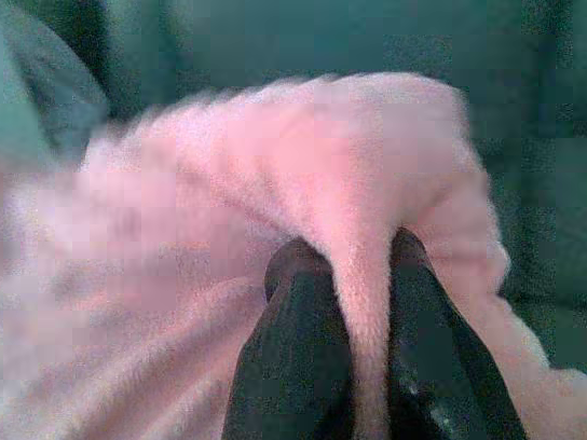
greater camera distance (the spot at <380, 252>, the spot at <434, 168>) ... The spot at <434, 168>.
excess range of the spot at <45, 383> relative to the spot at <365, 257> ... 2.3 cm.
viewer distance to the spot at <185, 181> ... 12.3 cm.
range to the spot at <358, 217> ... 7.4 cm.
